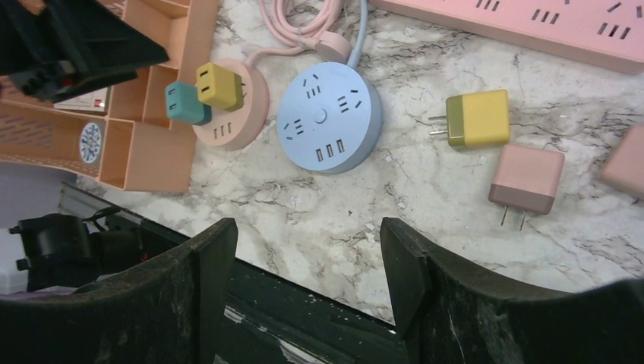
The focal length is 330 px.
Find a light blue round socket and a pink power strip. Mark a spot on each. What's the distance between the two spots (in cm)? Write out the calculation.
Light blue round socket: pixel (329, 114), depth ~ 31.8 cm
Pink power strip: pixel (586, 30), depth ~ 22.1 cm
Difference across the image ~ 17.6 cm
Depth difference = 31.8 - 22.1 = 9.7 cm
Distance = sqrt(difference across the image**2 + depth difference**2) = sqrt(17.6**2 + 9.7**2) = 20.1 cm
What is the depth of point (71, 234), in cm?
40.6
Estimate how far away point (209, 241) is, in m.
0.11
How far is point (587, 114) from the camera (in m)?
0.24
